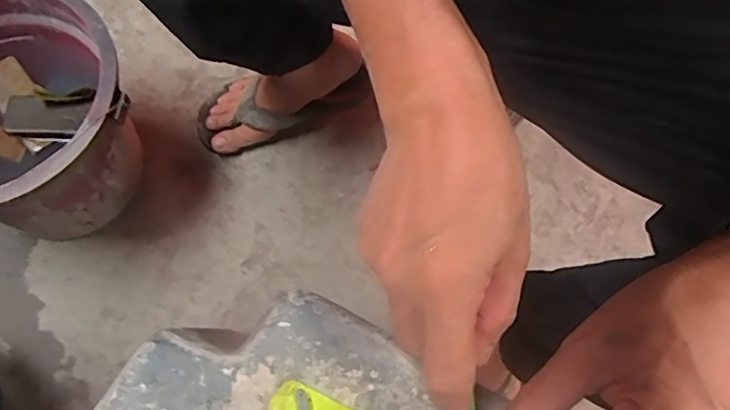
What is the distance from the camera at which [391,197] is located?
0.810 ft

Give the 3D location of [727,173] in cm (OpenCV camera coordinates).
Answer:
(22.0, -1.9, 34.4)

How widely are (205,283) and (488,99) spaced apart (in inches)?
20.60

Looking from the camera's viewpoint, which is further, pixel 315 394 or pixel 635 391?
pixel 315 394

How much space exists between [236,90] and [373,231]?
21.70 inches

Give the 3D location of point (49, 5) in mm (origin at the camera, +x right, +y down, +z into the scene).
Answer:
(-352, -221, 561)

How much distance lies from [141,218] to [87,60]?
209 millimetres

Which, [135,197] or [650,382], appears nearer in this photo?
[650,382]

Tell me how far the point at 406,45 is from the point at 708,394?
0.609ft

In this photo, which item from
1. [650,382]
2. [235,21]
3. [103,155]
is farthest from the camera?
[103,155]

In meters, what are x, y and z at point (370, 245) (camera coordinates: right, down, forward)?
(0.002, 0.019, 0.248)

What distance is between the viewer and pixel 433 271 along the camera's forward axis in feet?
0.724

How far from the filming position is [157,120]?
73.6 cm

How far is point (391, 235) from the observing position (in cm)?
23.8

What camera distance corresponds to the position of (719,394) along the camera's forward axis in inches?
7.97

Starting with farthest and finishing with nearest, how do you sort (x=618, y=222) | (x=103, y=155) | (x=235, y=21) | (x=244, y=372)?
1. (x=618, y=222)
2. (x=103, y=155)
3. (x=235, y=21)
4. (x=244, y=372)

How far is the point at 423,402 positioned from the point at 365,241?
0.312 ft

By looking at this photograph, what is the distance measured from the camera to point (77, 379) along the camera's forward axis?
597mm

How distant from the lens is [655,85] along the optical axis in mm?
355

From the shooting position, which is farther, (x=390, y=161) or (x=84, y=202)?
(x=84, y=202)

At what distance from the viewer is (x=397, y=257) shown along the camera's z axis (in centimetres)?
23.1

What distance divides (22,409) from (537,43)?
0.658m

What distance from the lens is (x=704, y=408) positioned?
0.197m
